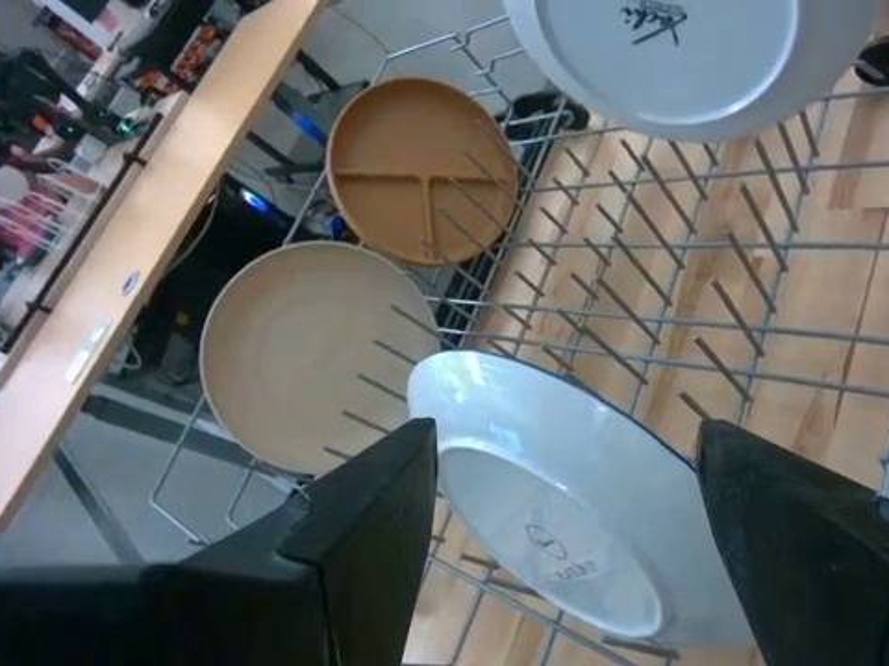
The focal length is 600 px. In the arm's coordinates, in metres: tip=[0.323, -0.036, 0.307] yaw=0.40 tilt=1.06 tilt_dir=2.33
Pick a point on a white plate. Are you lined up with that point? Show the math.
White plate: pixel (569, 487)
Going straight down, the gripper lands at: (840, 645)
Error right in the picture ≈ -0.061 m
Error up in the picture ≈ 0.041 m
Picture right, in the arm's axes = (cos(yaw), sin(yaw)) = (cos(0.40), sin(0.40)) = (0.921, 0.389)
Picture up, in the arm's axes = (-sin(yaw), cos(yaw)) = (-0.389, 0.921)
Move = error right × picture right + error up × picture up = -0.061 × (0.921, 0.389) + 0.041 × (-0.389, 0.921) = (-0.072, 0.014) m
Goal = tip + move = (0.323, -0.036) + (-0.072, 0.014) = (0.251, -0.022) m
Length of the move = √((-0.072)² + 0.014²) = 0.073 m
Lined up (within 0.02 m)? 0.073 ≥ 0.02, so no
